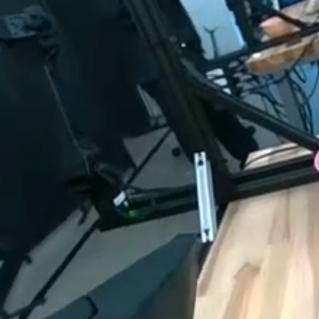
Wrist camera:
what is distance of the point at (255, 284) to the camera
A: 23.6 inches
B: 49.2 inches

A

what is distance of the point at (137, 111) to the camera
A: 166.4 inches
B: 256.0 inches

A

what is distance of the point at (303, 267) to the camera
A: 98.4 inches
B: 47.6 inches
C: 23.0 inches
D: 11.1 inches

C

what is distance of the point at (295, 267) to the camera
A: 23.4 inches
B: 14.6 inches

A

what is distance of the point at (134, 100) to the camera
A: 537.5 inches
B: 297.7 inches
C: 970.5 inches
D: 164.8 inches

D

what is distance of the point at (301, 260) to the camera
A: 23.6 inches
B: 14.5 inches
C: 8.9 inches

A

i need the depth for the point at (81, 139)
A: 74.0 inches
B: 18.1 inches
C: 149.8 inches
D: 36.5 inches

D

